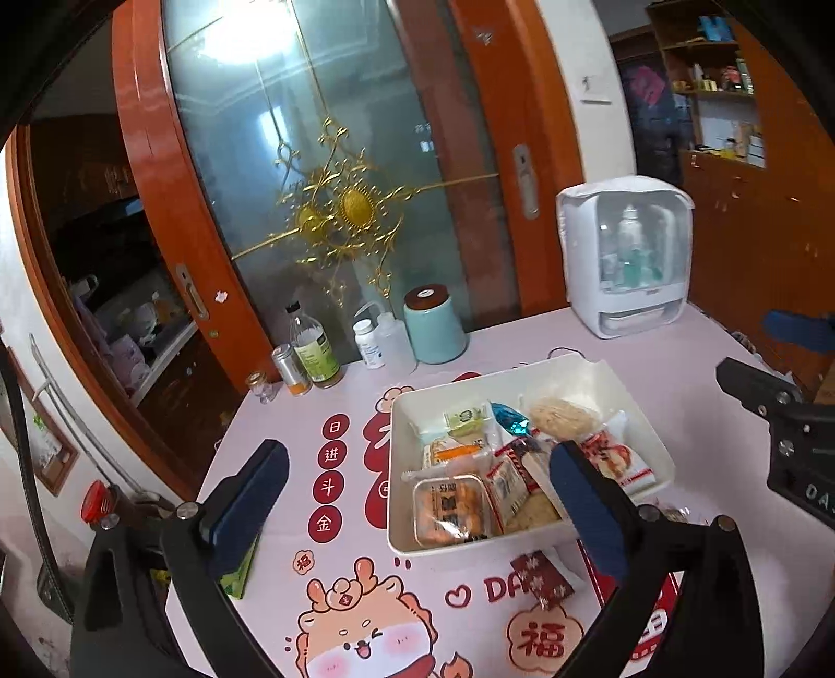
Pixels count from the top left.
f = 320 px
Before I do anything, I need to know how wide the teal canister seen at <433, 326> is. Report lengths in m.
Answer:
Something like 0.103 meters.
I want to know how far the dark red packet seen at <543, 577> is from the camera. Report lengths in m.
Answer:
It's 0.260 meters away.
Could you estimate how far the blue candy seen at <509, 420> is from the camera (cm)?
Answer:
The blue candy seen at <509, 420> sits about 41.7 centimeters away.
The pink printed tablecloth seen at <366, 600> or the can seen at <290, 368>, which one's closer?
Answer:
It looks like the pink printed tablecloth is nearer.
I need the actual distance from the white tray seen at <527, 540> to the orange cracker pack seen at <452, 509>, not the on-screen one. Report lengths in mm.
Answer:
I get 88 millimeters.
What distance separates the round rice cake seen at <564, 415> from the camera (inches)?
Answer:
15.7 inches or so.
